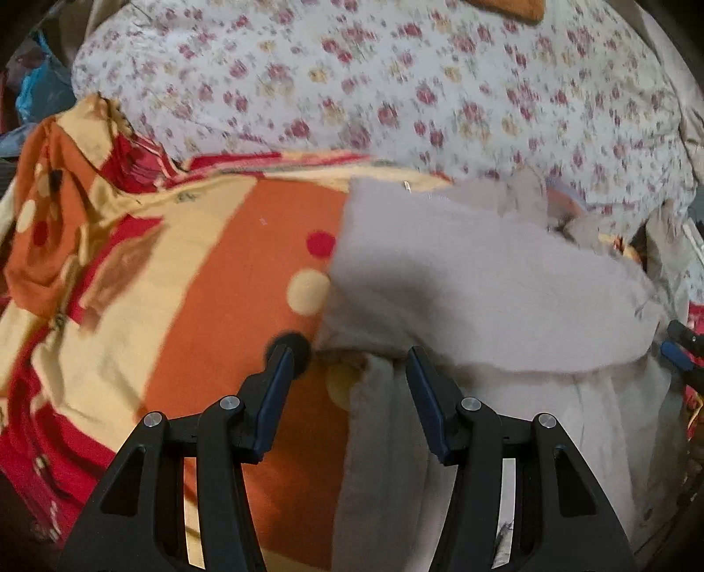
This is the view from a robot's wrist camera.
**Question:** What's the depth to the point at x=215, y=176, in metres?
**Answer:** roughly 0.284 metres

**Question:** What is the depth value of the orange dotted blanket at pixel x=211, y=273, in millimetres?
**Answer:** roughly 188 millimetres

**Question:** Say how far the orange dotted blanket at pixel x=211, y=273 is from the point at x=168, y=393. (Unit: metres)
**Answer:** roughly 0.095 metres

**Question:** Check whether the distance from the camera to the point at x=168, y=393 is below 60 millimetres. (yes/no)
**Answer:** no

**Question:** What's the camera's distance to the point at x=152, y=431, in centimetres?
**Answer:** roughly 5.7 centimetres

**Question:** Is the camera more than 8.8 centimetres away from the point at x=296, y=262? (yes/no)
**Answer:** yes

